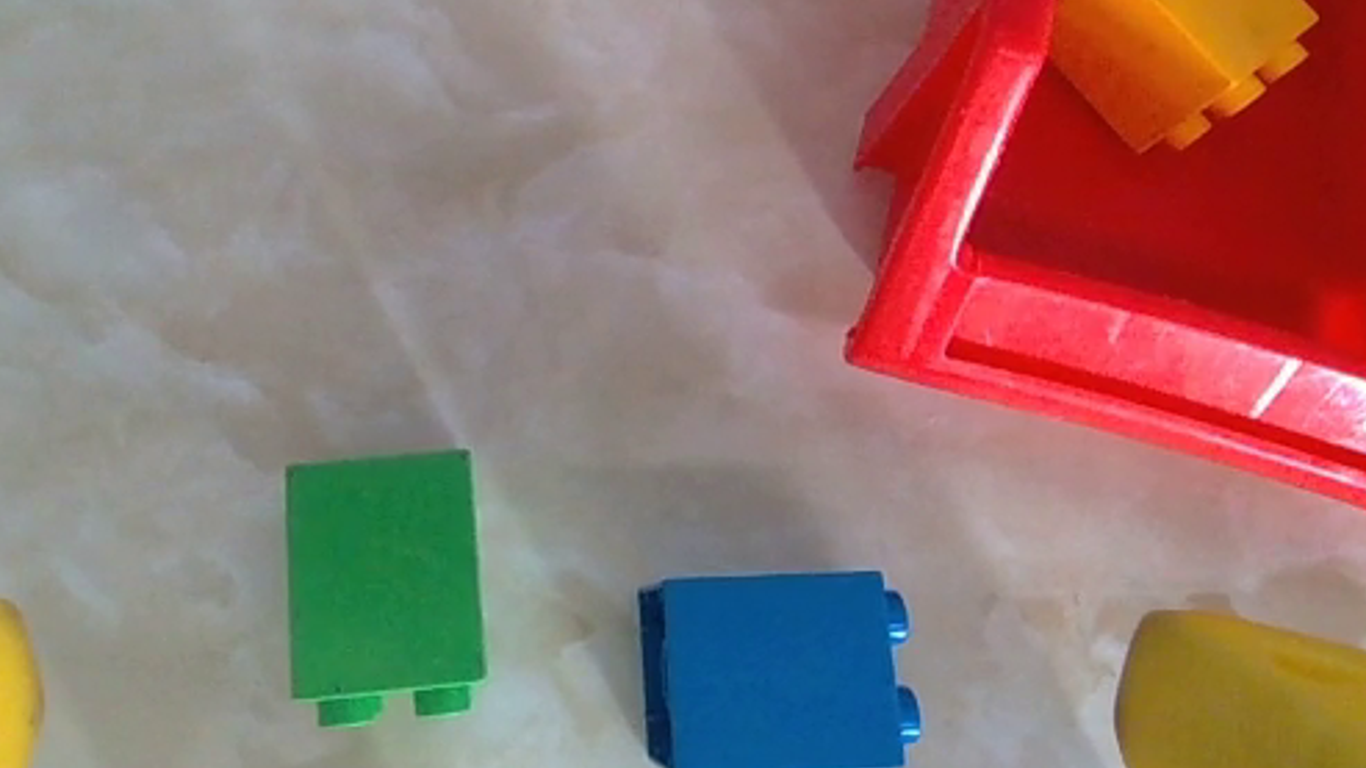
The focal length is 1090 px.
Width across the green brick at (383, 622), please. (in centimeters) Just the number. 3.1
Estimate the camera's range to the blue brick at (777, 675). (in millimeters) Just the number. 180
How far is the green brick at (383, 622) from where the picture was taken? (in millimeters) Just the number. 178
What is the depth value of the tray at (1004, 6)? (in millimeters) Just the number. 170
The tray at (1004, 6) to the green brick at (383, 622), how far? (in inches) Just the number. 5.5
